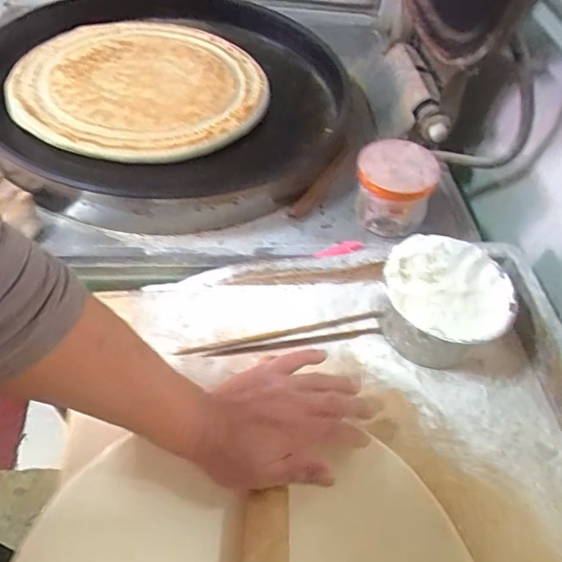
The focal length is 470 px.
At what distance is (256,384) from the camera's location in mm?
414

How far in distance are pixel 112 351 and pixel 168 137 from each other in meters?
0.411

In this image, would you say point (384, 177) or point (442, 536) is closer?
point (442, 536)

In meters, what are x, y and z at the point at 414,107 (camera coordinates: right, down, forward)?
(0.188, -0.243, 0.668)

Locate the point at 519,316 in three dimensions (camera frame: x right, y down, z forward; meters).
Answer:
(0.266, 0.039, 0.528)

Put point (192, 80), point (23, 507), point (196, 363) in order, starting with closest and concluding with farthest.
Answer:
point (196, 363), point (192, 80), point (23, 507)

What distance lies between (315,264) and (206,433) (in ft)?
0.780

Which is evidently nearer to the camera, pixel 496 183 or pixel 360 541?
pixel 360 541

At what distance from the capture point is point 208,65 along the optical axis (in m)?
0.780

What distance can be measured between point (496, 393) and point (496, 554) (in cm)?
15.2

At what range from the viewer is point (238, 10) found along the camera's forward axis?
2.752 feet

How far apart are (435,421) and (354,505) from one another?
0.124 meters

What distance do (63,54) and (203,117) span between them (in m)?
0.273

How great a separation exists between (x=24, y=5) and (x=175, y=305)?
2.516 feet

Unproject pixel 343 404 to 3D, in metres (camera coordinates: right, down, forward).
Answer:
(0.056, 0.110, 0.424)

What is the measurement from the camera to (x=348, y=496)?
40.8 centimetres

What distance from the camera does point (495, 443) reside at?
1.534ft

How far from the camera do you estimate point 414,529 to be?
407 millimetres

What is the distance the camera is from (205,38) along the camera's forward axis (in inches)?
32.28

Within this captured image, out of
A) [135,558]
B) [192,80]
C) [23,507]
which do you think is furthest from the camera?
[23,507]

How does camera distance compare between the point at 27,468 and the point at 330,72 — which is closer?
the point at 330,72

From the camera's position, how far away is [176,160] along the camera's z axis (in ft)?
2.123

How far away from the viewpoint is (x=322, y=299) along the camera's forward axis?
552 millimetres
